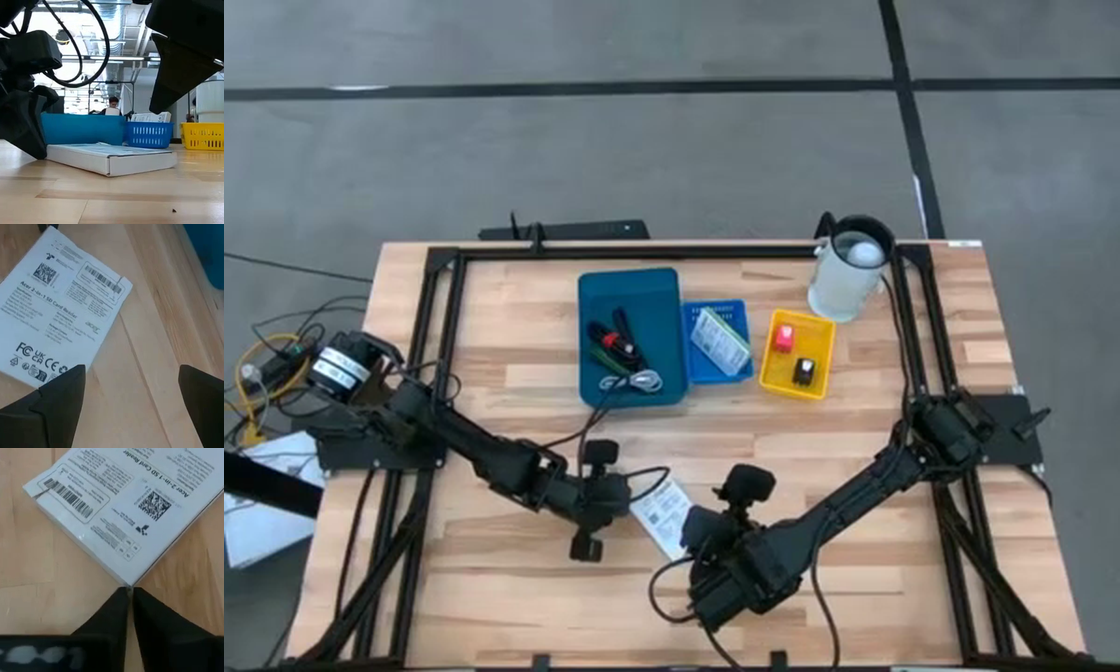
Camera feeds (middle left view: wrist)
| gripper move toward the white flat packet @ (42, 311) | left by 62mm, up by 22mm, forward by 46mm |
